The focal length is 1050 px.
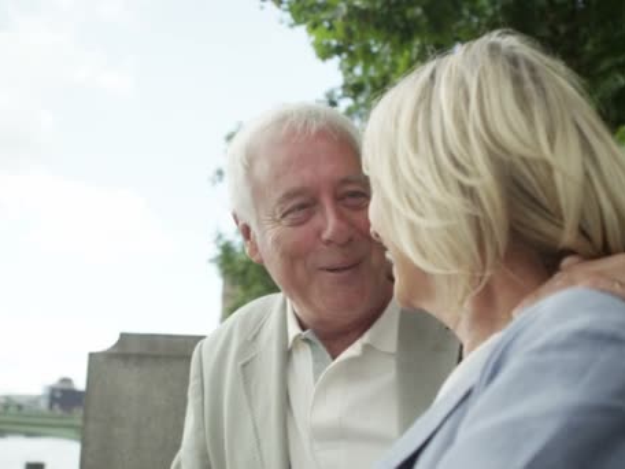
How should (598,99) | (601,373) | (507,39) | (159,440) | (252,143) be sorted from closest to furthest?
(601,373), (507,39), (252,143), (159,440), (598,99)

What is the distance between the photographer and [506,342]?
132cm

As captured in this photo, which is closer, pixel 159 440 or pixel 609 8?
pixel 159 440

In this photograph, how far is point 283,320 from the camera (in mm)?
2974

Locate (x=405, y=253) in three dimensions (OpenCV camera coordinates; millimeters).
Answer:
(146, 29, 1655)

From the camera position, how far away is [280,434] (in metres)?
2.75

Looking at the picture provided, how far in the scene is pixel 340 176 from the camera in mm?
2866

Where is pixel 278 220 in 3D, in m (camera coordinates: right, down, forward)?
(-0.09, -0.04, 2.89)

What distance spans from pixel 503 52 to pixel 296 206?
124 cm

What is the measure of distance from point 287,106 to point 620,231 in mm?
1592

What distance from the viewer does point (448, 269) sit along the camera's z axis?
1.59 metres

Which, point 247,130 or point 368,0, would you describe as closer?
point 247,130

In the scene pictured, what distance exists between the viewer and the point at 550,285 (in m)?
1.54

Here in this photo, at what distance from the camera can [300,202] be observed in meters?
2.87

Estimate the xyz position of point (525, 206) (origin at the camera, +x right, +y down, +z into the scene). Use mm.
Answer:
(317, -42, 1562)

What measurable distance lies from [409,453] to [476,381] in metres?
0.14

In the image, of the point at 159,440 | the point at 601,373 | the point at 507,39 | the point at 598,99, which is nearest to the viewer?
the point at 601,373

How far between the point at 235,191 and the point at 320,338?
0.50m

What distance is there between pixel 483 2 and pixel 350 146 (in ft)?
11.3

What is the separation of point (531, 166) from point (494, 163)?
5cm

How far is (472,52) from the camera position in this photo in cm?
173

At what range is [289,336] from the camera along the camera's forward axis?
293 cm

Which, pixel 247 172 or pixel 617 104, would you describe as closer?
pixel 247 172
